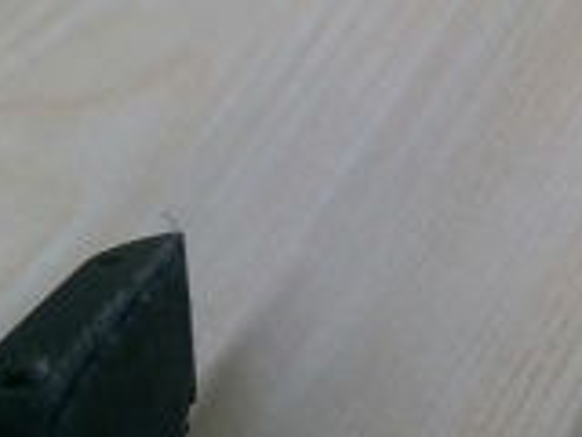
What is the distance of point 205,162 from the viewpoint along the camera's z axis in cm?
12.9

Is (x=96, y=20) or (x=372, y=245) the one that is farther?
(x=96, y=20)

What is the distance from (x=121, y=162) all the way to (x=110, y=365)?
61mm

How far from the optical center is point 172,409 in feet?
0.29

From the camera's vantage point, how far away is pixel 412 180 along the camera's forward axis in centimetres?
12.4

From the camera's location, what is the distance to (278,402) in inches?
4.33

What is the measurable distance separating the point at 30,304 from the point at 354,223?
4.8 centimetres

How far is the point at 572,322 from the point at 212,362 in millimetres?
52

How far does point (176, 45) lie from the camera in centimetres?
14.1

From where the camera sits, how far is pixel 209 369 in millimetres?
113

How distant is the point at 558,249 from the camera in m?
0.12

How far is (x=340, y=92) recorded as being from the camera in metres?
0.13

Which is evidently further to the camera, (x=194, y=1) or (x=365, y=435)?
(x=194, y=1)

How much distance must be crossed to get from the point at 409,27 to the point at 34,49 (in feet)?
0.21

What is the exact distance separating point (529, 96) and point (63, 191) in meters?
0.08

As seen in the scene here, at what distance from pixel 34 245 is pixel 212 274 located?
1.08 inches

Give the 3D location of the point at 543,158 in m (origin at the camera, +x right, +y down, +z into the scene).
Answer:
(0.041, -0.010, 0.123)

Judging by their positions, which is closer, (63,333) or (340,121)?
(63,333)

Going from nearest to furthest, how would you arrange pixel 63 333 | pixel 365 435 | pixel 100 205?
pixel 63 333
pixel 365 435
pixel 100 205

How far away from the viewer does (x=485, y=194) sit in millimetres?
121

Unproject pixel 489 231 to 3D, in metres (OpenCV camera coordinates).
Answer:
(0.031, 0.002, 0.118)

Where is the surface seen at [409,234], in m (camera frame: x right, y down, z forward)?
(0.018, 0.002, 0.120)

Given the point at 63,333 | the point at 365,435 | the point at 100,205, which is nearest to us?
the point at 63,333
